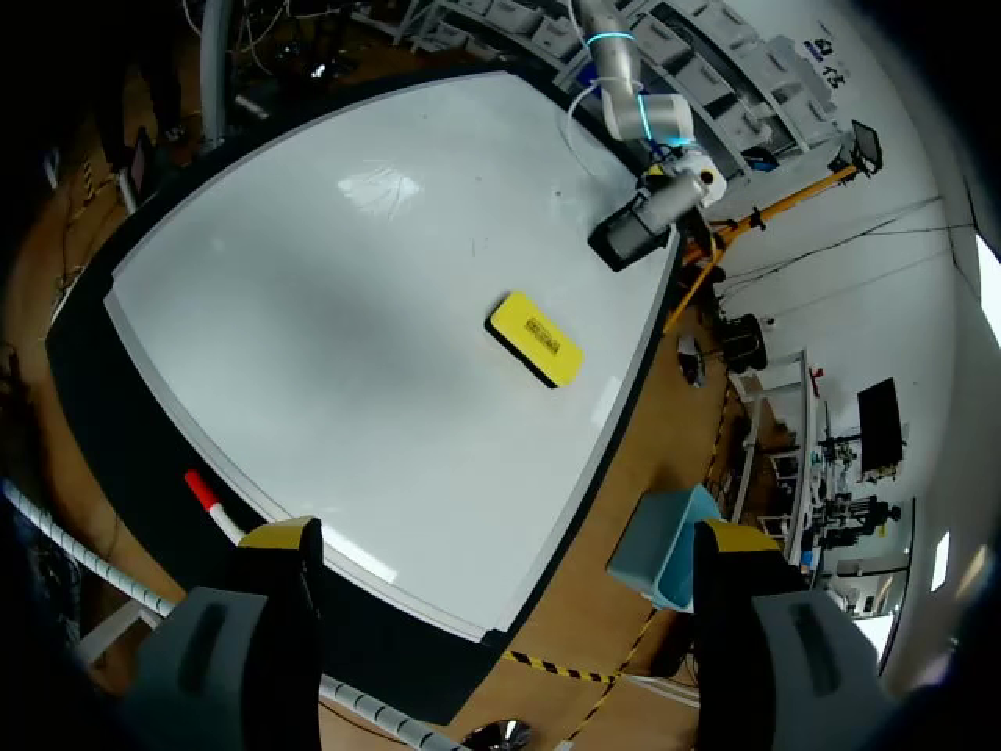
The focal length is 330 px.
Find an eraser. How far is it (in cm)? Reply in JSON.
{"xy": [535, 338], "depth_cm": 34.2}
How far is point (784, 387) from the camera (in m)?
2.030
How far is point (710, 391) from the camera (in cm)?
206.8
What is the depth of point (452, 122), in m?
0.395
